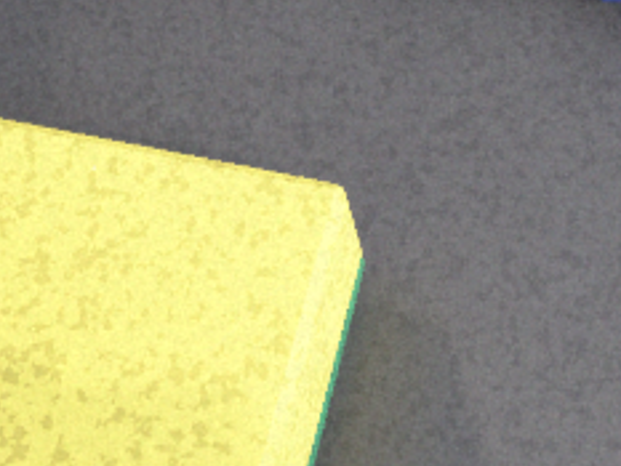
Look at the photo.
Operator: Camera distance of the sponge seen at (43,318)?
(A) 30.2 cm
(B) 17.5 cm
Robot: B
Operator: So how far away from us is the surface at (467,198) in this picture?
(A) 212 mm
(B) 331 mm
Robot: A
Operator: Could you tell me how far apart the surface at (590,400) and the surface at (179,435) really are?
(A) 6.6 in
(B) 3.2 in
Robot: B
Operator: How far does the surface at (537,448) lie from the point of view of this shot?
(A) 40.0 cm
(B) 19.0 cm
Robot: B
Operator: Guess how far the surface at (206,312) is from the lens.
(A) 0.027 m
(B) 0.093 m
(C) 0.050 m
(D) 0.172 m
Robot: D
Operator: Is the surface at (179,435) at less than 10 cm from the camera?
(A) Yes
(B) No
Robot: B
